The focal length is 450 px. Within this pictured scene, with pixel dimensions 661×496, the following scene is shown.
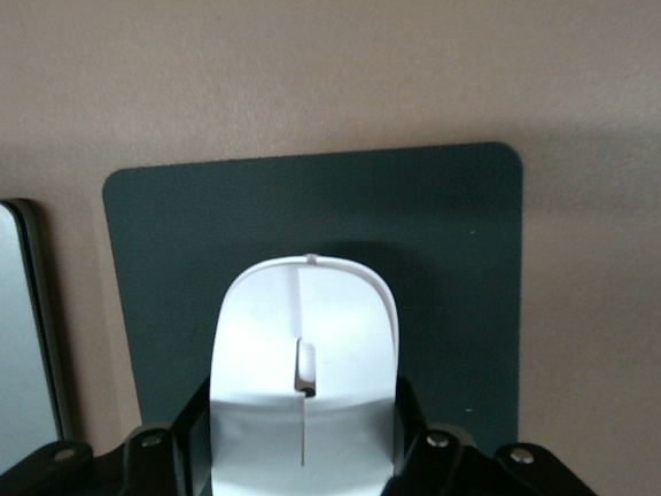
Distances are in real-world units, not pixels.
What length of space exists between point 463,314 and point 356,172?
6.8 cm

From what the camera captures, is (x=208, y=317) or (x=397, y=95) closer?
(x=397, y=95)

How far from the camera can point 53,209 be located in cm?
18.0

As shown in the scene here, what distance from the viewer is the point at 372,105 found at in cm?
16.1

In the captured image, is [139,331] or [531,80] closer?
[531,80]

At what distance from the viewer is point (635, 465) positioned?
7.06 inches

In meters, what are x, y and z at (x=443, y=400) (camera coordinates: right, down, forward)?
(0.046, 0.062, 0.180)

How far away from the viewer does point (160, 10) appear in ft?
0.527

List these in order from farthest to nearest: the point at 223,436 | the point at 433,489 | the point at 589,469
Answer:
the point at 589,469 > the point at 223,436 > the point at 433,489

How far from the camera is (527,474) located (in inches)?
3.91

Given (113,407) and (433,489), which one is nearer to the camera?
(433,489)

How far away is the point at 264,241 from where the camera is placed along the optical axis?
6.83 inches

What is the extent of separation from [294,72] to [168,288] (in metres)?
0.098

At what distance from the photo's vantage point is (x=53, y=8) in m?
0.164

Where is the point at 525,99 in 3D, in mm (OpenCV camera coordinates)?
(69, -53, 156)

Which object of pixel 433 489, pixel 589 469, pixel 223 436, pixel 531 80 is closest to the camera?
pixel 433 489

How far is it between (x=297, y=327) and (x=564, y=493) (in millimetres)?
75

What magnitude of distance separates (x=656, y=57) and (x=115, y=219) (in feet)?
0.677

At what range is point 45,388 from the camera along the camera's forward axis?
0.186 m

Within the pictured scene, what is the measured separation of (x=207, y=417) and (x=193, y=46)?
0.423 feet

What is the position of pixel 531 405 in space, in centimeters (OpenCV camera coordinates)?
(8.1, 6.4, 17.8)

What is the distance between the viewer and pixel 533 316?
171 mm

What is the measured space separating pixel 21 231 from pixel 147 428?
0.344ft
